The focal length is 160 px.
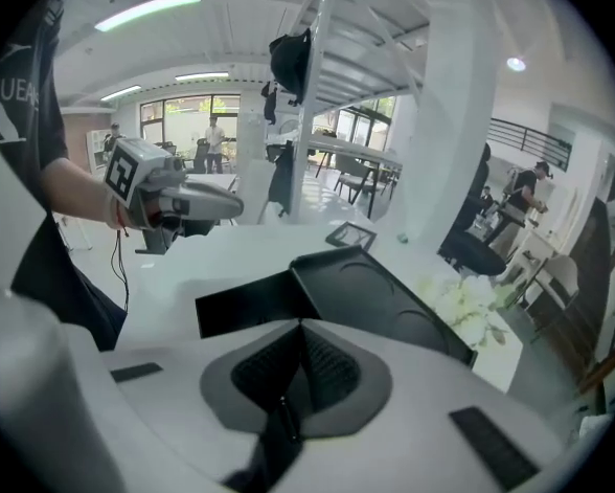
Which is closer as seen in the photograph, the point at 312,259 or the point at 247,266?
the point at 312,259

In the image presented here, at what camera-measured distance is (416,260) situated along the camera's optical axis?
1.374ft

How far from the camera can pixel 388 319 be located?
0.170 metres

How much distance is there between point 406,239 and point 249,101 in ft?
16.426

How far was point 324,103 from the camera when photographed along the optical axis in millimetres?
1110

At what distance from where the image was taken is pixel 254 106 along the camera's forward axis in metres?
3.193

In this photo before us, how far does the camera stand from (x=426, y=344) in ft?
0.467

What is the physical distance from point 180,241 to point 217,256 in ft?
0.411

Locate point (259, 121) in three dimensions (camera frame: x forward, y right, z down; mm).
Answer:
(3437, -1271, -3340)

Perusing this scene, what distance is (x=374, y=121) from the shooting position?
4428mm

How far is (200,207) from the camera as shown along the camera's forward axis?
16.9 centimetres

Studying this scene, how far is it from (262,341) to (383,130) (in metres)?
6.848

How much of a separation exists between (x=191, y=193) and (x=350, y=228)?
43.3 cm

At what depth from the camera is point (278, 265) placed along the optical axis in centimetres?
32.5

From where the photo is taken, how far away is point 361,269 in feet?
0.790

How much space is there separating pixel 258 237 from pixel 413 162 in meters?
0.643

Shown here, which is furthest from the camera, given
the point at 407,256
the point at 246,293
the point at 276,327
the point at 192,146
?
the point at 192,146

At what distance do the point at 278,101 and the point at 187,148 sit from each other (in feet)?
12.743

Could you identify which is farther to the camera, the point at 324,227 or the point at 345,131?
the point at 345,131

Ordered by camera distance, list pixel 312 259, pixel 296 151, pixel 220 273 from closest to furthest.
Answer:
pixel 312 259 < pixel 220 273 < pixel 296 151

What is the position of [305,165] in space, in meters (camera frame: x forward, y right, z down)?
(0.500, -0.005, -0.276)

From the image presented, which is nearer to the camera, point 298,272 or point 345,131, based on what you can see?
point 298,272

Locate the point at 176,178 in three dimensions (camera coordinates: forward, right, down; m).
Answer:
(0.172, -0.186, -0.096)
